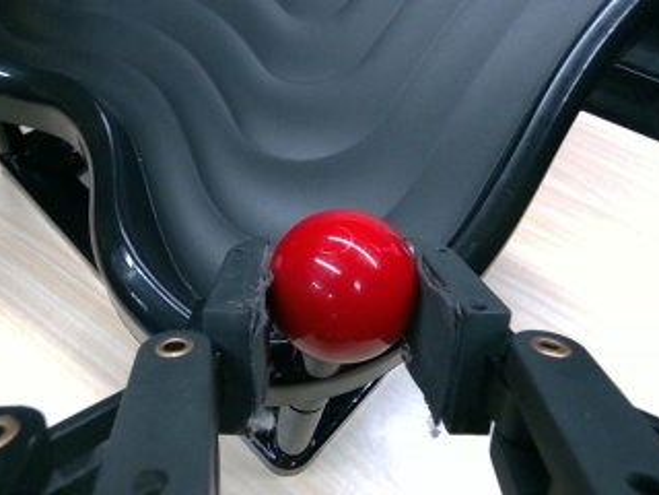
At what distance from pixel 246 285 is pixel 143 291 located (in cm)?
6.9

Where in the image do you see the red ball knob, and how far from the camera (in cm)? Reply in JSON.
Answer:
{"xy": [340, 283], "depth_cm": 8.9}

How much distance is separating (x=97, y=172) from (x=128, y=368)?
0.345 feet

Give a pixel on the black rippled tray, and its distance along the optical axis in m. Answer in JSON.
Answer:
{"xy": [305, 93], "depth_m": 0.179}

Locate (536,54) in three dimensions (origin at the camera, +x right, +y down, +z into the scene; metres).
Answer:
(0.067, -0.063, 0.150)

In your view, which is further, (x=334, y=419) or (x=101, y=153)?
(x=334, y=419)

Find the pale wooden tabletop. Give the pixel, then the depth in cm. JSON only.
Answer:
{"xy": [643, 225], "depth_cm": 33.5}

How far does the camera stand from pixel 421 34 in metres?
0.168

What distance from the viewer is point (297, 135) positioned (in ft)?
0.581

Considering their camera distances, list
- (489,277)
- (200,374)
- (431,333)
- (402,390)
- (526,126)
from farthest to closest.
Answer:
(489,277), (402,390), (526,126), (431,333), (200,374)

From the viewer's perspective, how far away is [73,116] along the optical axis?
16.5 centimetres

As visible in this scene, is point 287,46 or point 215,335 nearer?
point 215,335

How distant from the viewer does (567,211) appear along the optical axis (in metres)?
0.333

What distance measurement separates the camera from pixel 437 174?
159mm

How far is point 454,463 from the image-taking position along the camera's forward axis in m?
0.214

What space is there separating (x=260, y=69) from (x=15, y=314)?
178 mm

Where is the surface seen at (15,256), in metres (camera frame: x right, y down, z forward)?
(-0.179, 0.005, 0.241)

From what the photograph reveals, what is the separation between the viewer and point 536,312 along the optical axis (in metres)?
0.274

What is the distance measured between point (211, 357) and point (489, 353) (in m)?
0.046

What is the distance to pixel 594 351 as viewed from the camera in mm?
264
